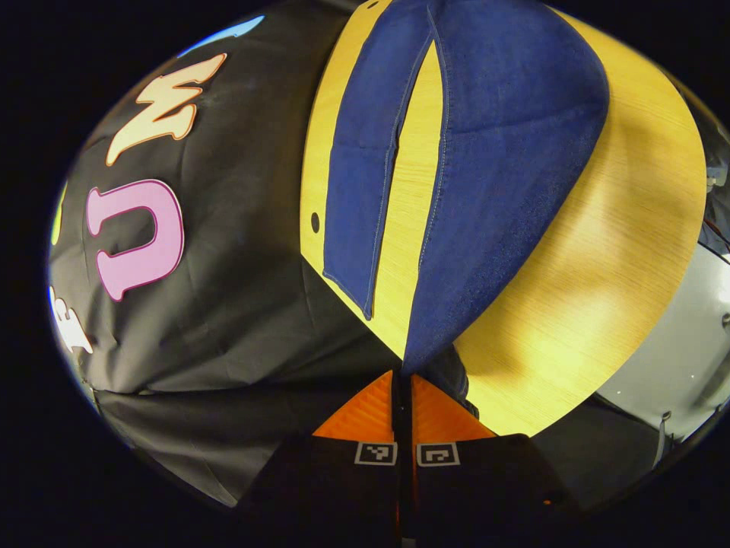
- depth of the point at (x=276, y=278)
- 72.0cm
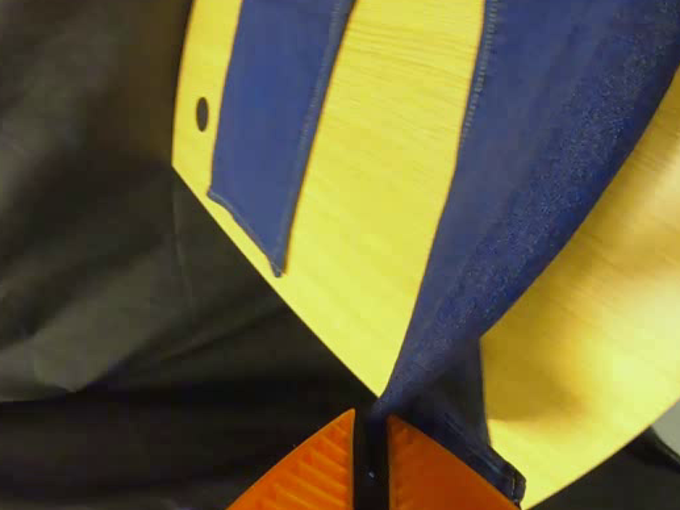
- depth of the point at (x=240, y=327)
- 87.5cm
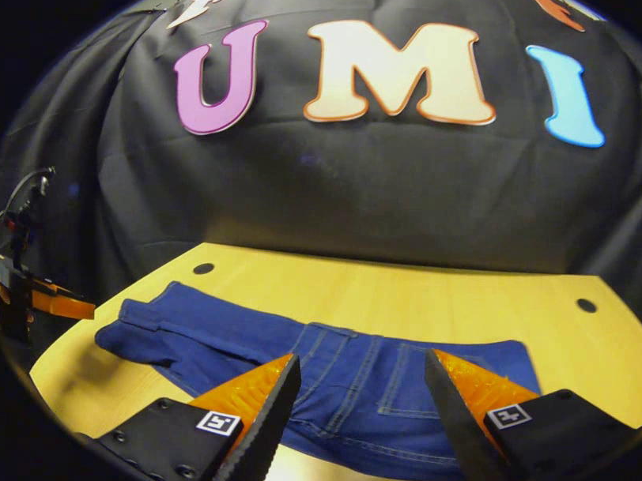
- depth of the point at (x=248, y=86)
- 42.1cm
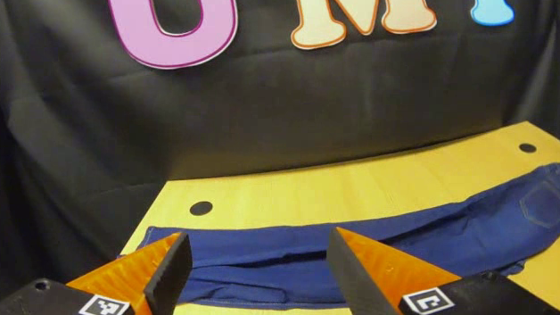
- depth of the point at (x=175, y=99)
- 55.9cm
